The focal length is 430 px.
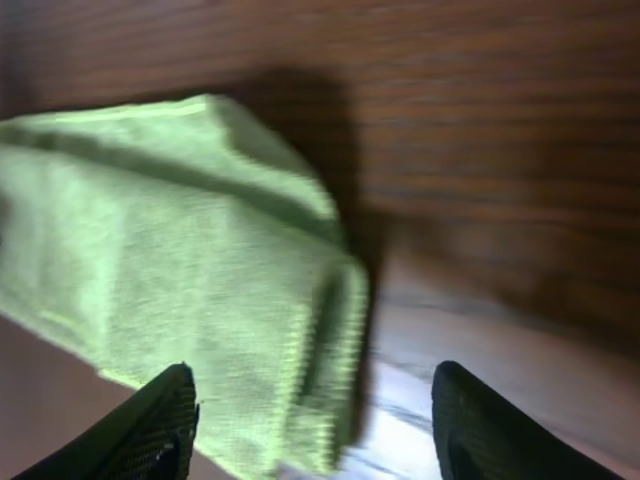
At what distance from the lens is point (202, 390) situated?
0.154 metres

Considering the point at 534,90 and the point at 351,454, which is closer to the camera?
the point at 534,90

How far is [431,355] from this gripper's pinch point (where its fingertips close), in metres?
0.046

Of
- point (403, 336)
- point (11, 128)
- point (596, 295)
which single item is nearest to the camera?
point (596, 295)

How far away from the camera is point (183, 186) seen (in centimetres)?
16.0

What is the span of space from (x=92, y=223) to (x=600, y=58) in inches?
7.44

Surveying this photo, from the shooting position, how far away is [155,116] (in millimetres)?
165

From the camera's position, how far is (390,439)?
13.4 centimetres

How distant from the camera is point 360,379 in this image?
0.138m

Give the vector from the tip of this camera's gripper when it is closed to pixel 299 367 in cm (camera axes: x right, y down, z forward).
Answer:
(-0.3, 0.4, 3.7)

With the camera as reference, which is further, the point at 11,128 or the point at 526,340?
the point at 11,128

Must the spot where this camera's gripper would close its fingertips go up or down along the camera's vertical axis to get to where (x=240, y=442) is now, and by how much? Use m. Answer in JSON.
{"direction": "down", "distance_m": 0.035}

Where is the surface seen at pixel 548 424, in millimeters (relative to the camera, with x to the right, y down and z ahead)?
(58, 47, 110)

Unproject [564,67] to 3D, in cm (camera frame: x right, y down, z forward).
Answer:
(5.8, -4.1, 10.3)

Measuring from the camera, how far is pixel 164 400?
75mm

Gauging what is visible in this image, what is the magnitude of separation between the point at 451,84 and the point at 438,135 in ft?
0.045

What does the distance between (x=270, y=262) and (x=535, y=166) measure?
0.078 meters

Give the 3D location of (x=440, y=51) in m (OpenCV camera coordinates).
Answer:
(0.033, -0.051, 0.118)

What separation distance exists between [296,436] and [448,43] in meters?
0.124

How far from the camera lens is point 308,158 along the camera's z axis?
0.143 meters

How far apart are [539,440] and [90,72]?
22.8 centimetres

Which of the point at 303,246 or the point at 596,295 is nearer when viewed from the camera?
the point at 596,295

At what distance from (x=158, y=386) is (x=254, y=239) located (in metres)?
0.065

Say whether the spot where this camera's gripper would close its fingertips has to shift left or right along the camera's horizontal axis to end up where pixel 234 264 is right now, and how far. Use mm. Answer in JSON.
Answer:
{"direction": "left", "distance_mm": 25}

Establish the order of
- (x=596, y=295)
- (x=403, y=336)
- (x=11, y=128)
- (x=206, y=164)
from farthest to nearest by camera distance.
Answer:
(x=11, y=128), (x=206, y=164), (x=403, y=336), (x=596, y=295)

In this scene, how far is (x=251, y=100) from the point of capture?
153 mm

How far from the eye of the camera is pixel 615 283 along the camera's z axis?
0.101 metres
